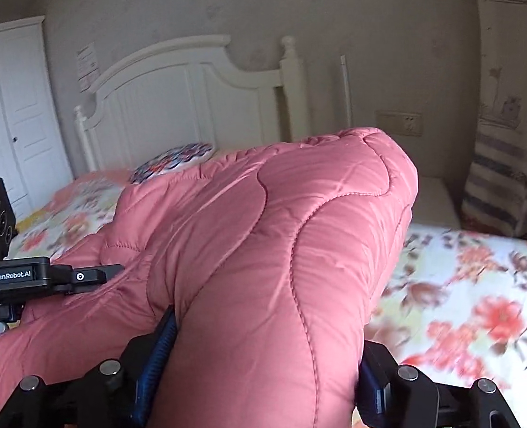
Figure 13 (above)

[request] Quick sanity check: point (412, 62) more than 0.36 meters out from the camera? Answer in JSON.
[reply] {"value": true}
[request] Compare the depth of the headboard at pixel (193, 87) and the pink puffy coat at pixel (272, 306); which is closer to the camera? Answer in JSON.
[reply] {"value": "pink puffy coat"}
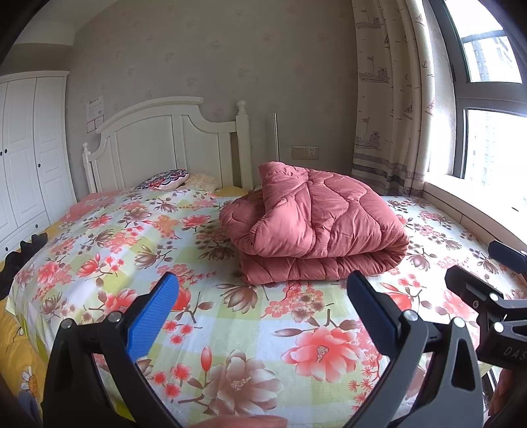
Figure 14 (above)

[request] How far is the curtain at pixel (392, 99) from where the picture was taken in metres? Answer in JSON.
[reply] {"value_m": 0.70}
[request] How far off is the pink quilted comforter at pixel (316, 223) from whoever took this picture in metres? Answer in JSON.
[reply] {"value_m": 0.26}
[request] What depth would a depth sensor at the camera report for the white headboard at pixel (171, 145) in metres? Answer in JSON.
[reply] {"value_m": 1.26}
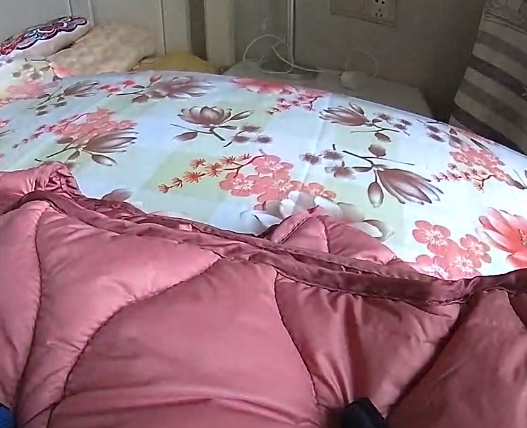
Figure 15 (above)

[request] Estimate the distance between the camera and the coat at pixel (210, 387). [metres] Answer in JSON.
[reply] {"value_m": 0.10}
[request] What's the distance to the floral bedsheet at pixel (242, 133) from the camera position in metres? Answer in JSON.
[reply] {"value_m": 0.33}
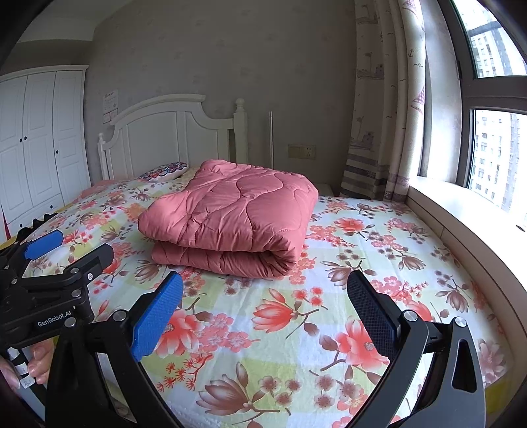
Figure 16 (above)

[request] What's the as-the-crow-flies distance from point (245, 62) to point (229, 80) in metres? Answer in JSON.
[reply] {"value_m": 0.17}
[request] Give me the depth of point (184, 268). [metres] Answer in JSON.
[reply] {"value_m": 0.33}
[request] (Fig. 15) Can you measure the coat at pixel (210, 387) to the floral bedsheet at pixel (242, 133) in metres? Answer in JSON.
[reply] {"value_m": 0.26}
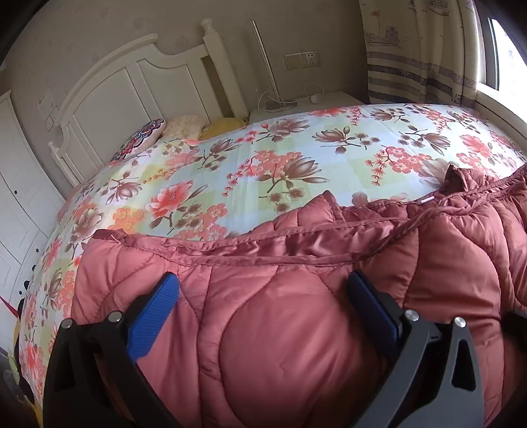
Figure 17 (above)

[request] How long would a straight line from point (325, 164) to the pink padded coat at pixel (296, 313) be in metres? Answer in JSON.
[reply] {"value_m": 0.19}
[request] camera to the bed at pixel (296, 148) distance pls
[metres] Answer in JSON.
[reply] {"value_m": 0.27}
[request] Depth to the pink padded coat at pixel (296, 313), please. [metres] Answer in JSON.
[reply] {"value_m": 0.09}
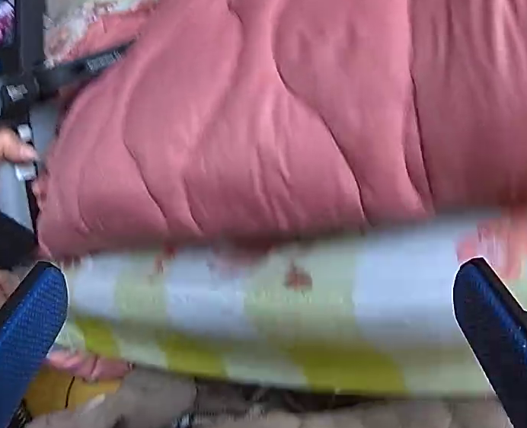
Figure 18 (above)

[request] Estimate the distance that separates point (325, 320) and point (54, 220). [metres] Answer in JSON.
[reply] {"value_m": 0.20}
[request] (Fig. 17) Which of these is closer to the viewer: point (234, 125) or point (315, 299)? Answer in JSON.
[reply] {"value": "point (315, 299)"}
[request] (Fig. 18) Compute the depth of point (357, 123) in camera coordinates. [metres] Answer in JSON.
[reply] {"value_m": 0.16}
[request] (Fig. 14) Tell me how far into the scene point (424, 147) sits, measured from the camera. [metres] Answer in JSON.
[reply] {"value_m": 0.53}
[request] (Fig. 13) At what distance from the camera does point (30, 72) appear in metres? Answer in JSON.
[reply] {"value_m": 1.53}
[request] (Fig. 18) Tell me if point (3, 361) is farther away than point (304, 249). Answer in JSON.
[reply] {"value": false}
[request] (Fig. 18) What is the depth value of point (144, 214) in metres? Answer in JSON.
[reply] {"value_m": 0.23}
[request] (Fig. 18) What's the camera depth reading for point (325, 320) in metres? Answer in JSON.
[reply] {"value_m": 0.18}
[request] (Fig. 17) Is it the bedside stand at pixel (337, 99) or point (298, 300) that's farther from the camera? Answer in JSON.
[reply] {"value": "bedside stand at pixel (337, 99)"}
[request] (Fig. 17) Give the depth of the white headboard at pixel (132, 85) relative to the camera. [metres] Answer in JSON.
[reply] {"value_m": 0.77}
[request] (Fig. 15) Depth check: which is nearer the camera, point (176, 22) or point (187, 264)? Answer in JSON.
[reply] {"value": "point (187, 264)"}
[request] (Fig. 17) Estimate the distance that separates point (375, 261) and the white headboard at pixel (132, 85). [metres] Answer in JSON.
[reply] {"value_m": 1.27}
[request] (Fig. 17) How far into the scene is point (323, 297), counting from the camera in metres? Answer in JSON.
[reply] {"value_m": 0.10}
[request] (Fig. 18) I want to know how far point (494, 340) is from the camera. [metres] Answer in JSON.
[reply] {"value_m": 0.09}
